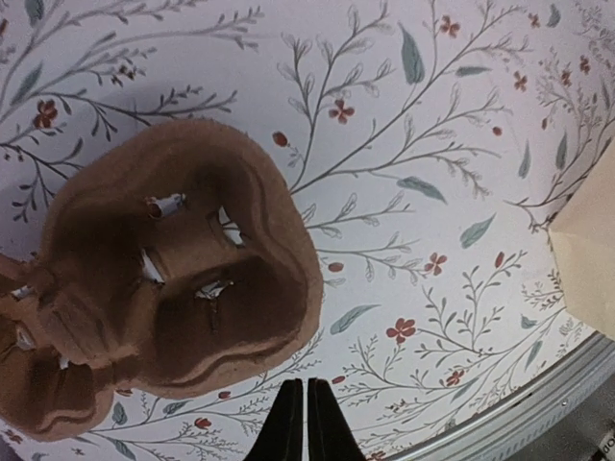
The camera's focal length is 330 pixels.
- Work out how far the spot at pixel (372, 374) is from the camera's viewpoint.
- 19.5 centimeters
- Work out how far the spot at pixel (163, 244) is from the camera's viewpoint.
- 14.9 centimeters
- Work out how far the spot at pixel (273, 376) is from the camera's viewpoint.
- 18.2 centimeters
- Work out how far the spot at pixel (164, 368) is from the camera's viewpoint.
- 12.8 centimeters
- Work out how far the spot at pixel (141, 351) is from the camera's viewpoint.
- 12.9 centimeters
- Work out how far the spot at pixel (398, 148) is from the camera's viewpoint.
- 16.3 centimeters
